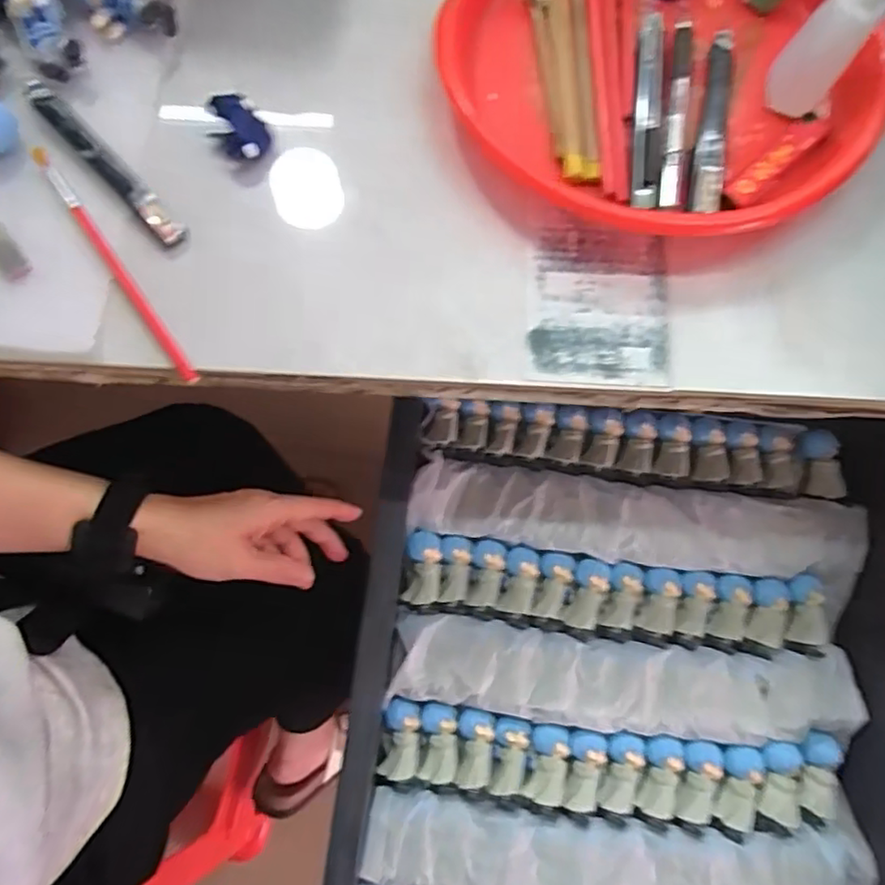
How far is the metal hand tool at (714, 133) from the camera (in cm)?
37.7
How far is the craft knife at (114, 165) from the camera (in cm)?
37.2
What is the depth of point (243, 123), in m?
0.364
